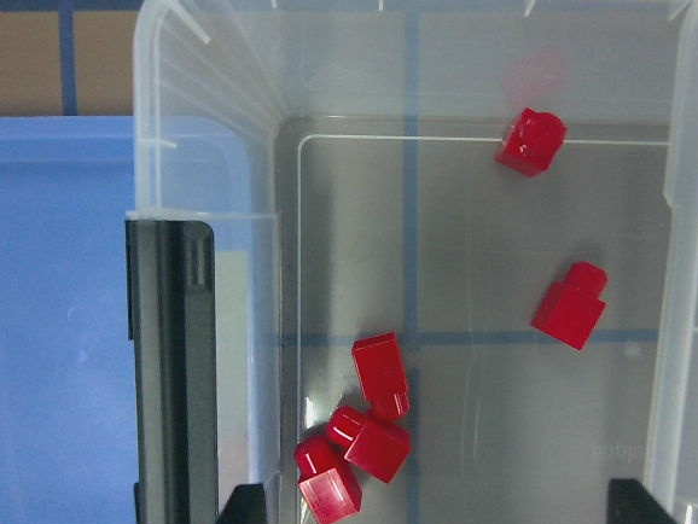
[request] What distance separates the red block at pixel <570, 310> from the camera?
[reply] approx. 37.3 centimetres
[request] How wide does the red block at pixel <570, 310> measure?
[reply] approx. 3.7 centimetres
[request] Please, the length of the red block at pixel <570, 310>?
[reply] approx. 5.5 centimetres
